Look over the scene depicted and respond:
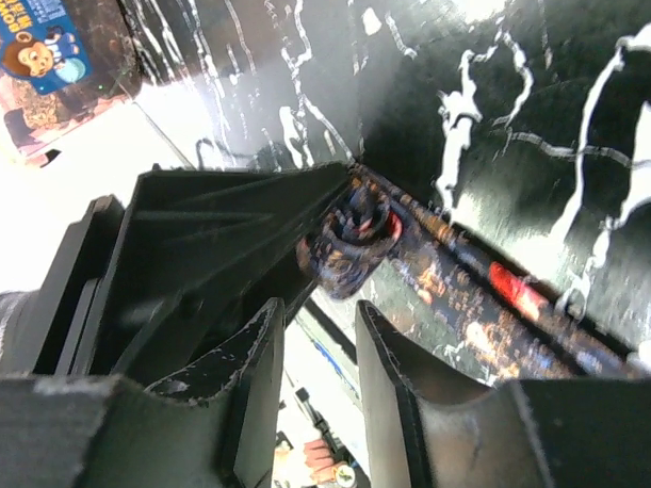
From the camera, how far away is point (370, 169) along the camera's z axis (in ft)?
0.533

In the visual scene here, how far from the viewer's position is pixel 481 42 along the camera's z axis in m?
0.092

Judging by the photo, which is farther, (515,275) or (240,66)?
(240,66)

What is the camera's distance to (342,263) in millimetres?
156

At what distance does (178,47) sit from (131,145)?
512 mm

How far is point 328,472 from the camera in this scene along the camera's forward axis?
853 millimetres

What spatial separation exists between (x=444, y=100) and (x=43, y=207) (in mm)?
807

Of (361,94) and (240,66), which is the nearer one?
(361,94)

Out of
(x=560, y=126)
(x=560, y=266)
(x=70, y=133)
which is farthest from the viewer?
(x=70, y=133)

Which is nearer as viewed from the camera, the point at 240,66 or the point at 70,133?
the point at 240,66

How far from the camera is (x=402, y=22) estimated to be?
10.8 cm

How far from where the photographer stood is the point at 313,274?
168mm

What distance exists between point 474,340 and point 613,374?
46 millimetres

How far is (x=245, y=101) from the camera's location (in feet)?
0.778

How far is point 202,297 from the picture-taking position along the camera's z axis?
5.06 inches

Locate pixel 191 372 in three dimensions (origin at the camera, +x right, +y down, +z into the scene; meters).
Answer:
(-0.026, 0.025, 0.081)

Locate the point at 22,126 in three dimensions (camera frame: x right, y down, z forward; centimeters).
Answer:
(-27.4, -10.7, 37.5)

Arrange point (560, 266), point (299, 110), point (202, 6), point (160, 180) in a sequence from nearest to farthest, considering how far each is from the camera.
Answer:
point (560, 266)
point (160, 180)
point (299, 110)
point (202, 6)

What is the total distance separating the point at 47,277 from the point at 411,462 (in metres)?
0.130

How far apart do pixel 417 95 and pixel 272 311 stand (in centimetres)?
7.5

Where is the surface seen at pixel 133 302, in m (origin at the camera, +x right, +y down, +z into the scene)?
(-0.059, 0.018, 0.127)

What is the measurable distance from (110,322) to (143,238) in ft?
0.119

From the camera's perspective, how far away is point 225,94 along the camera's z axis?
26.1 centimetres
